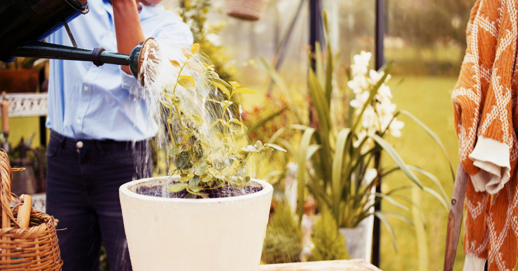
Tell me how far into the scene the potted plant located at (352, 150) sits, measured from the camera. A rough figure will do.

About 143 centimetres from the camera.

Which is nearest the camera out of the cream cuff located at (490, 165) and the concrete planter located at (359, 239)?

Pretty sure it's the cream cuff.

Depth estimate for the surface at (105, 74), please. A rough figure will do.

Looks like 86 centimetres.

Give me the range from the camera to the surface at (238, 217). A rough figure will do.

It's roughly 52 centimetres from the lens.

